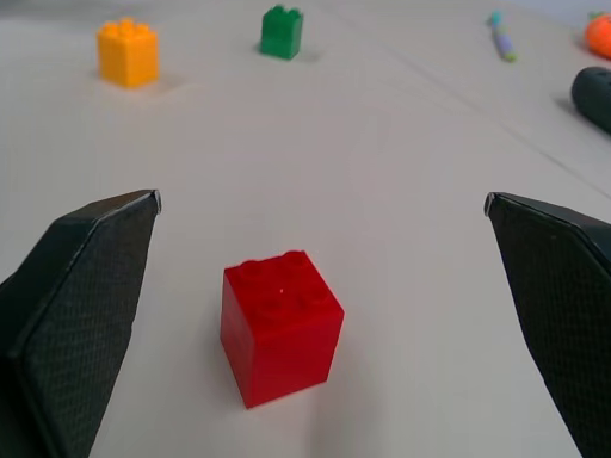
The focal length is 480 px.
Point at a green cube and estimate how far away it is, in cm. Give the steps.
Location: (283, 26)
Opposite edges: (278, 56), (284, 9)
Size in pixels = √((284 - 278)² + (56 - 9)²) = 47 px
Physical size ≈ 4.2 cm
Distance = focal length · physical size / size in pixels = 480 · 4.2 / 47 = 42.9 cm
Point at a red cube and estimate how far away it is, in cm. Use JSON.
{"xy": [281, 313], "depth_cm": 14.4}
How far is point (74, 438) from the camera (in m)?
0.062
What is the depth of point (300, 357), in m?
0.151
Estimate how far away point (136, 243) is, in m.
0.088
